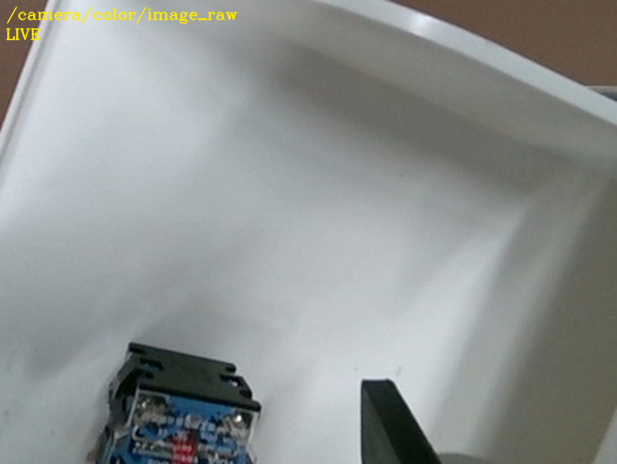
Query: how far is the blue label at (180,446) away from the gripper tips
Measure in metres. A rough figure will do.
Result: 0.02 m
